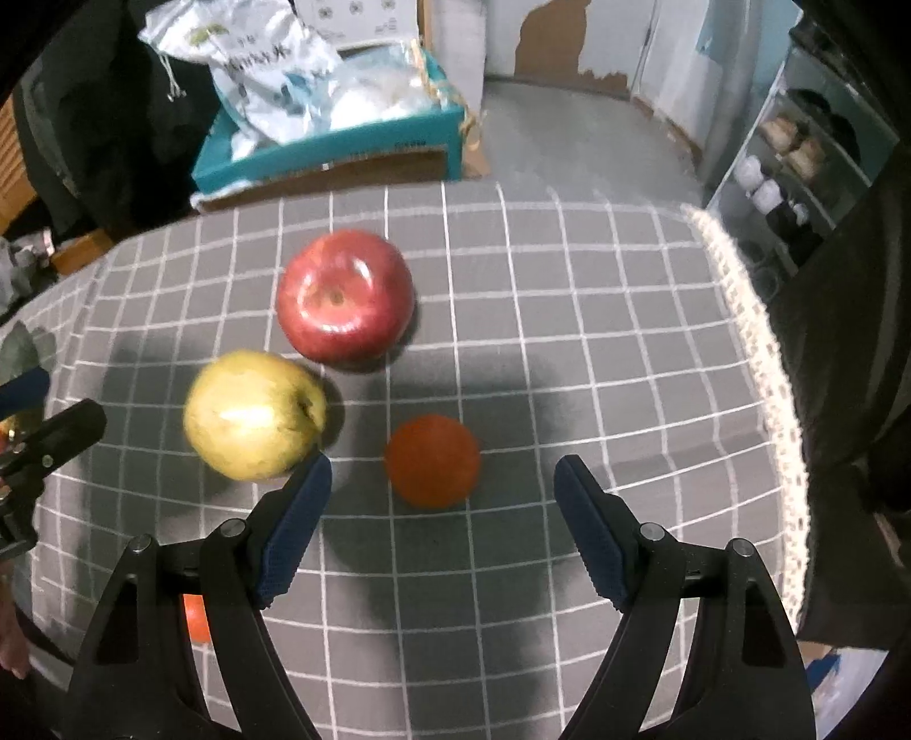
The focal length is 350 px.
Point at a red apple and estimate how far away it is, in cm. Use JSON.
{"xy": [346, 291], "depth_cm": 16.0}
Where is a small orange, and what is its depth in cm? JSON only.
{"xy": [431, 453], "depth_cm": 15.1}
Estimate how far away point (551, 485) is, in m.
0.179
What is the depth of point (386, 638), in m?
0.143
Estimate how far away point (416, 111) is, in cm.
34.8
